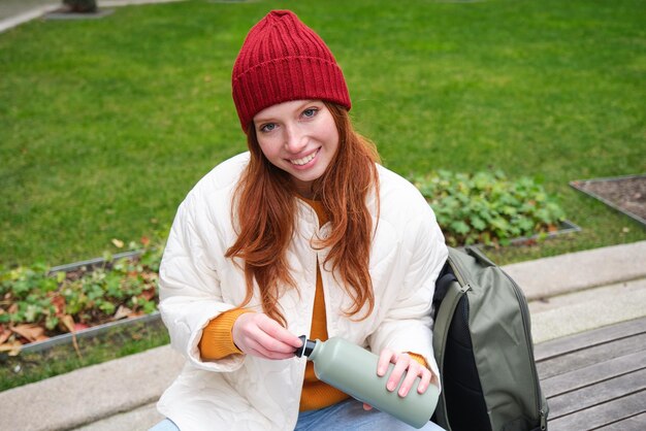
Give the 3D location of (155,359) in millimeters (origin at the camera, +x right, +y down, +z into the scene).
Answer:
(-731, 627, 2723)

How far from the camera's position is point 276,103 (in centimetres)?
164

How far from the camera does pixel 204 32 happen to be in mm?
9641

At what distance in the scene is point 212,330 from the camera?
1672 mm

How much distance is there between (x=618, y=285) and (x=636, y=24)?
8.20 metres

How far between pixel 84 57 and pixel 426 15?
5.74 meters

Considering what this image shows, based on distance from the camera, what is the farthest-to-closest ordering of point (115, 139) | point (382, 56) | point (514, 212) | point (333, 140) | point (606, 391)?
point (382, 56) → point (115, 139) → point (514, 212) → point (606, 391) → point (333, 140)

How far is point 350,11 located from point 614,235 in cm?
824

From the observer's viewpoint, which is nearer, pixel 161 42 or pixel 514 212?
pixel 514 212

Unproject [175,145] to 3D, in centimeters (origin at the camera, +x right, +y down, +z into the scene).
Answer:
(-129, -61, 548)

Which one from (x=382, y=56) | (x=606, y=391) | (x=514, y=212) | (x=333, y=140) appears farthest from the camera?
(x=382, y=56)

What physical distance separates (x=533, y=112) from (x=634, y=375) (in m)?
4.57

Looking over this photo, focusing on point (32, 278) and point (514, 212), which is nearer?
point (32, 278)

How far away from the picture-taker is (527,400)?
173 centimetres

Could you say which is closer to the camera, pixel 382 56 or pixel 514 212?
pixel 514 212

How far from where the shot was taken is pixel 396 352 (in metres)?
1.59

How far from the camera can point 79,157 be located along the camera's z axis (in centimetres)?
526

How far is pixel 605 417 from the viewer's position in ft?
6.49

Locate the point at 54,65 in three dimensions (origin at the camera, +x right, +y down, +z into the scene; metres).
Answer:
(-3.36, -1.88, 7.80)

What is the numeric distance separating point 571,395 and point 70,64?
24.4ft

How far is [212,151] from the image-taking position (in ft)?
17.6

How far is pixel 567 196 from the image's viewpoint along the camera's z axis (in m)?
4.54

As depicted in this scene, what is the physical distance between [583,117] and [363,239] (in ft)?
16.8
